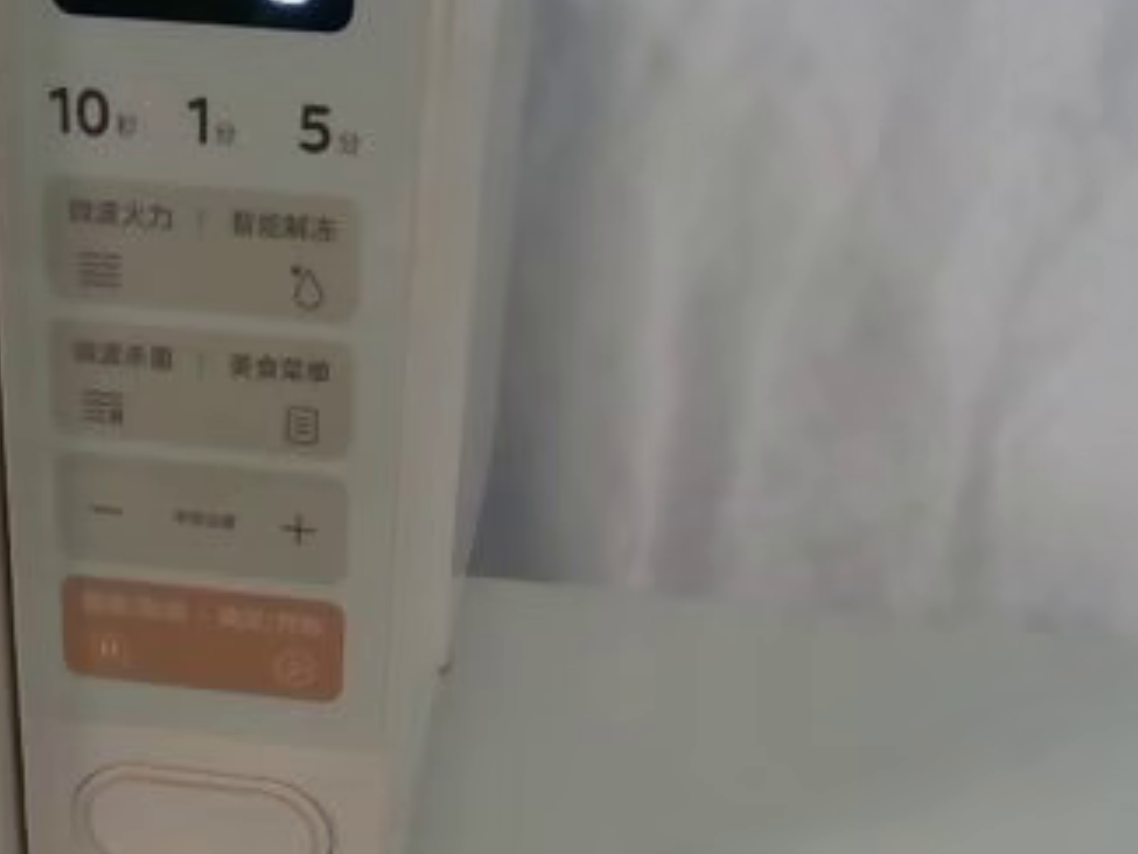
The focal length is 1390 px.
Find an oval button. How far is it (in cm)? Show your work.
Location: (155, 820)
Edges: (77, 812), (331, 843)
Apparent span = √((331 - 77)² + (843 - 812)²) = 256 px
Physical span ≈ 5.6 cm
Depth = focal length · physical span / apparent span = 1390 · 5.6 / 256 = 30.4 cm
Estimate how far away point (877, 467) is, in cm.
59.6
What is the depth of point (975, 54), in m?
0.53
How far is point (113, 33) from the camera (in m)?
0.24
